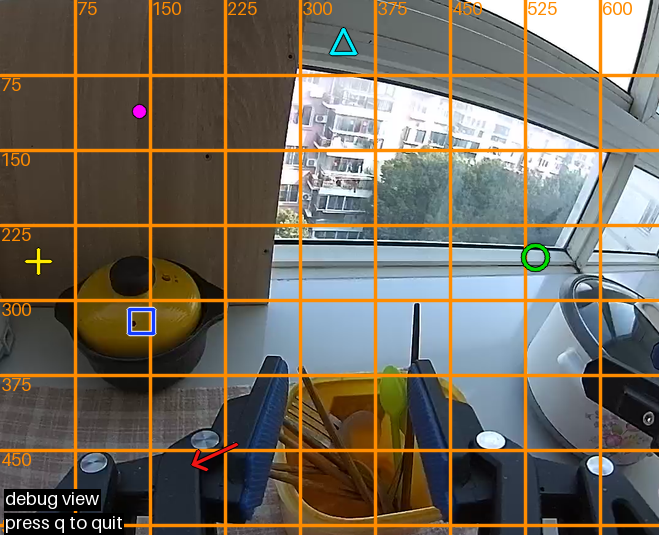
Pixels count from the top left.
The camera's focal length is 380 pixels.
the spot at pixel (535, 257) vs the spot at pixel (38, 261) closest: The spot at pixel (38, 261).
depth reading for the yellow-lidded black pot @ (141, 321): 334 mm.
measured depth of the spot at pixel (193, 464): 72 mm.
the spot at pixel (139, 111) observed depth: 354 mm.
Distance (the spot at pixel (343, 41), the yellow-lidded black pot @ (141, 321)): 384 mm.
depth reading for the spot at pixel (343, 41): 397 mm.
